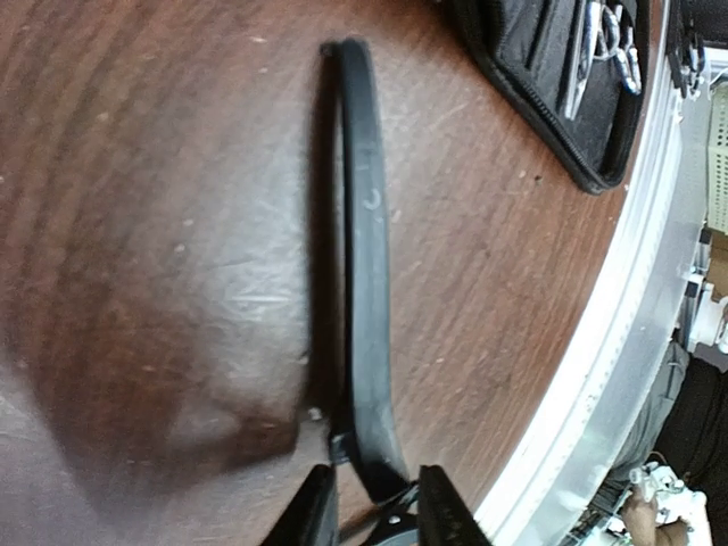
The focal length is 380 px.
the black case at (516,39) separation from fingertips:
139 mm
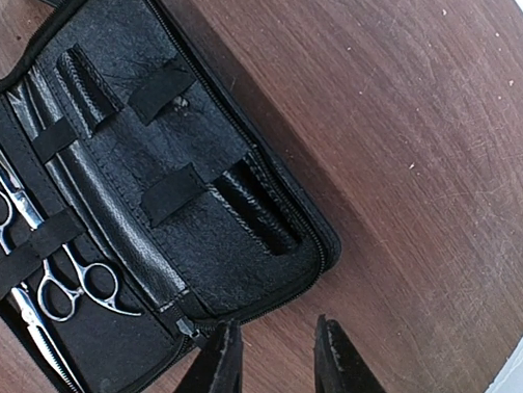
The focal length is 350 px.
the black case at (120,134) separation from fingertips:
146 mm
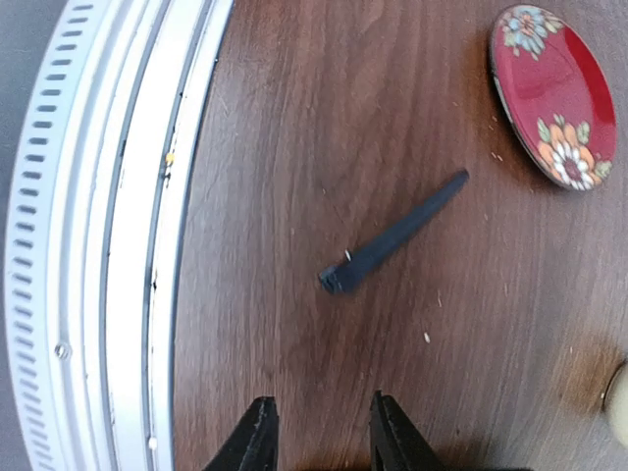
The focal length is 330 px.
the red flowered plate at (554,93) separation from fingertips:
280 mm
